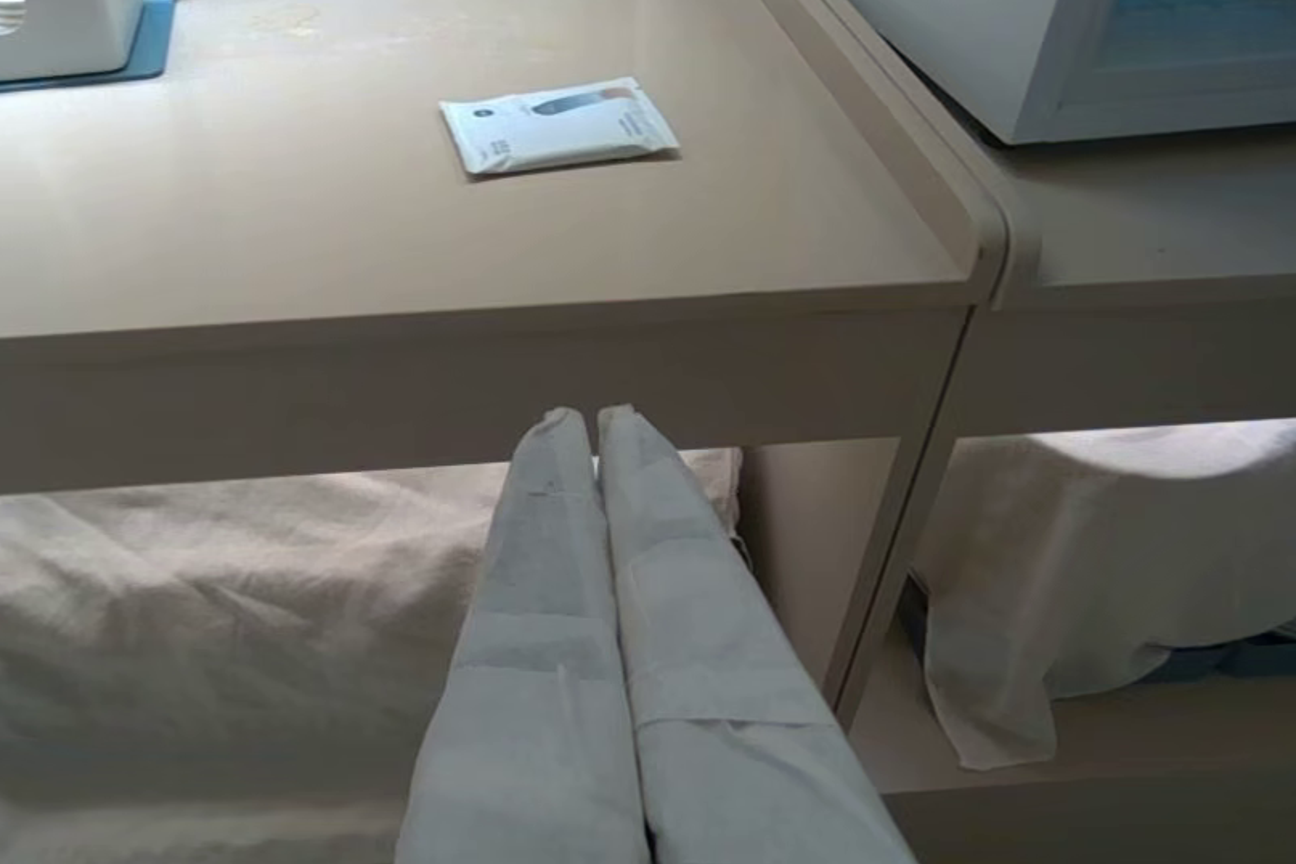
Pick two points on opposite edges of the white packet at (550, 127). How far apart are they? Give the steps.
True size ≈ 12.4 cm
Endpoints: (454, 140), (660, 114)
Size in pixels = √((660 − 454)² + (140 − 114)²) = 208 px
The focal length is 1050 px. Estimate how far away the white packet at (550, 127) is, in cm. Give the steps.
Distance from the camera = focal length × true size / size in pixels = 1050 × 12.4 / 208 = 62.6 cm
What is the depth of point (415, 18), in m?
0.768
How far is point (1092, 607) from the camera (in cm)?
83.8
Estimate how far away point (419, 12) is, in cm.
77.9
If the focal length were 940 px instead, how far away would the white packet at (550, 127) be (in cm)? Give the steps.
Distance from the camera = focal length × true size / size in pixels = 940 × 12.4 / 208 = 56.0 cm
